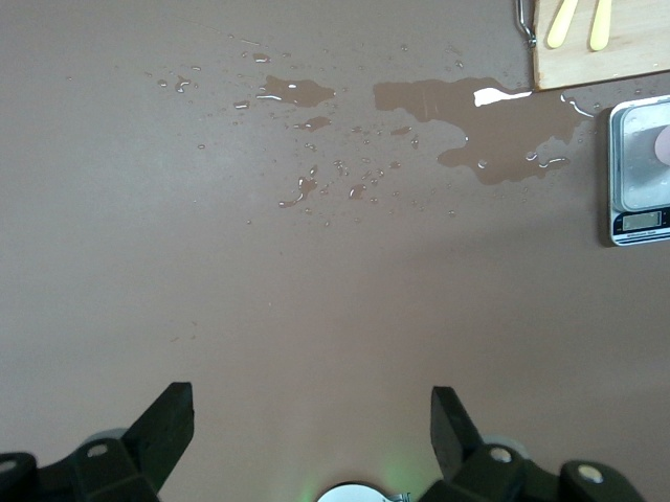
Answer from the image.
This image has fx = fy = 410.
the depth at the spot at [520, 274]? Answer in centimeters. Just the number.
63
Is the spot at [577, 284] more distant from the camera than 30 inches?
no
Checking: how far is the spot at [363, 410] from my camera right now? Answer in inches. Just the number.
27
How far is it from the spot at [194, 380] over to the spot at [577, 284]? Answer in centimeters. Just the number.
64
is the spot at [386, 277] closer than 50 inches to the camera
yes
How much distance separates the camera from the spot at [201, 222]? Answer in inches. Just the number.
24
